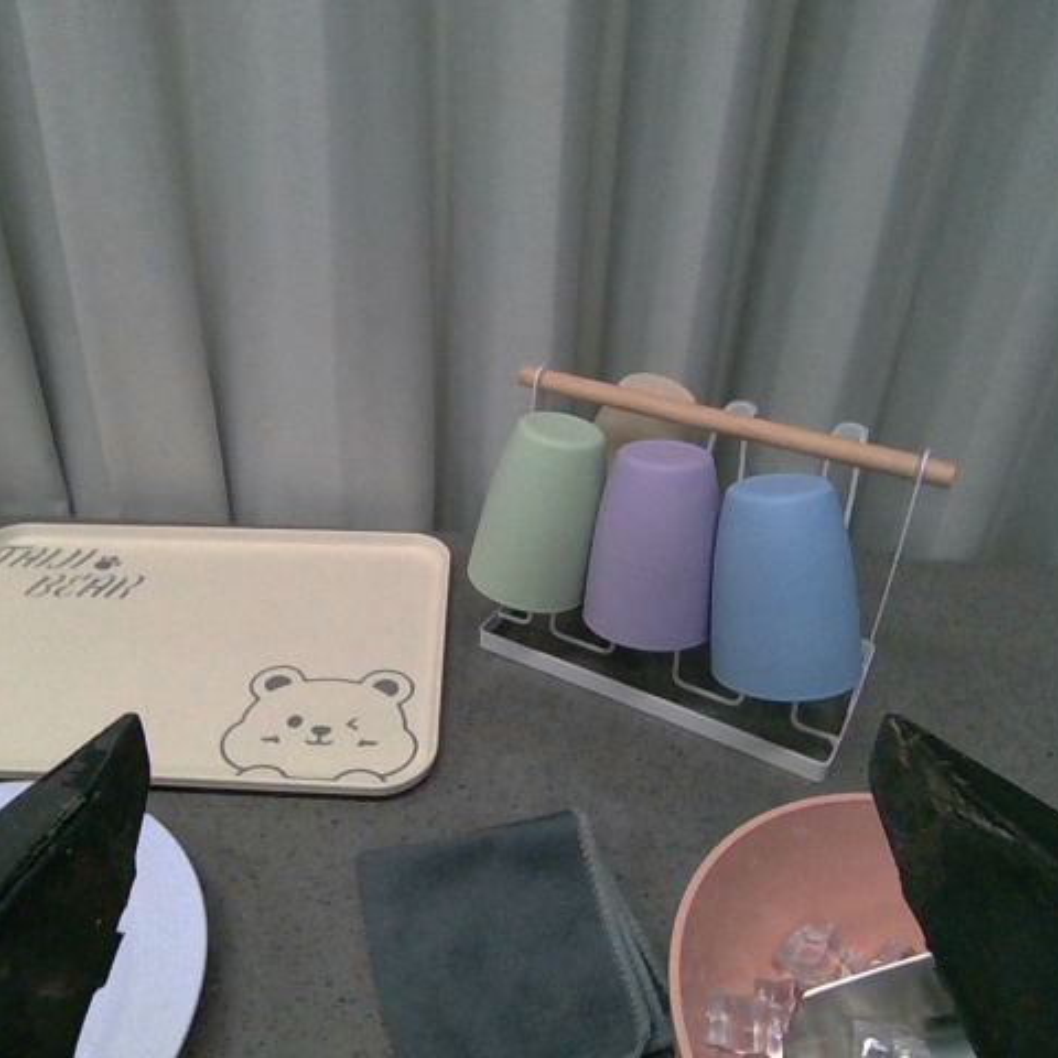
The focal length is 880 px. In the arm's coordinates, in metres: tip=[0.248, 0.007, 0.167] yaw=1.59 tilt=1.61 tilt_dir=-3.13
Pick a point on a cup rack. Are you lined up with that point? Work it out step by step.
Cup rack: pixel (779, 430)
Spot straight below the gripper: below the picture
Offset right in the picture ~ 0.191 m
Offset up in the picture ~ 0.388 m
Picture right, in the arm's axes = (cos(yaw), sin(yaw)) = (cos(1.59), sin(1.59)) = (-0.019, 1.000)
Picture up, in the arm's axes = (-sin(yaw), cos(yaw)) = (-1.000, -0.019)
Move = offset right * picture right + offset up * picture up = 0.191 * (-0.019, 1.000) + 0.388 * (-1.000, -0.019) = (-0.392, 0.184) m
New position = tip + move = (0.248, 0.007) + (-0.392, 0.184) = (-0.144, 0.191) m
Length of the move = sqrt((-0.392)**2 + 0.184**2) = 0.433 m
Lined up (within 0.02 m)? 0.433 >= 0.02, so no
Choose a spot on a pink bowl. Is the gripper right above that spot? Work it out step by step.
Pink bowl: pixel (783, 940)
Spot straight below the gripper: below the picture
Offset right in the picture ~ 0.138 m
Offset up in the picture ~ 0.168 m
Picture right, in the arm's axes = (cos(yaw), sin(yaw)) = (cos(1.59), sin(1.59)) = (-0.019, 1.000)
Picture up, in the arm's axes = (-sin(yaw), cos(yaw)) = (-1.000, -0.019)
Move = offset right * picture right + offset up * picture up = 0.138 * (-0.019, 1.000) + 0.168 * (-1.000, -0.019) = (-0.171, 0.135) m
New position = tip + move = (0.248, 0.007) + (-0.171, 0.135) = (0.077, 0.142) m
Length of the move = sqrt((-0.171)**2 + 0.135**2) = 0.218 m
Lined up (within 0.02 m)? 0.218 >= 0.02, so no
